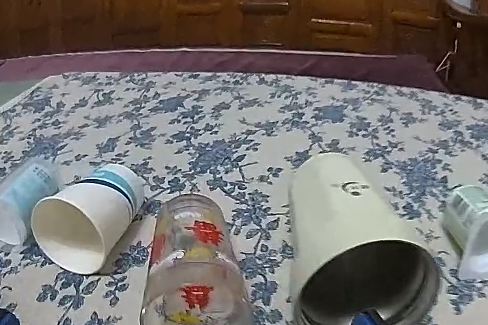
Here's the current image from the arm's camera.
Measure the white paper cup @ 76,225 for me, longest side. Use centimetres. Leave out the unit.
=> 9.9
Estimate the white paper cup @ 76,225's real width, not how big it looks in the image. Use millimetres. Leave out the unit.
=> 60
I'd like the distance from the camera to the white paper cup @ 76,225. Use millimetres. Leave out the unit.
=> 300
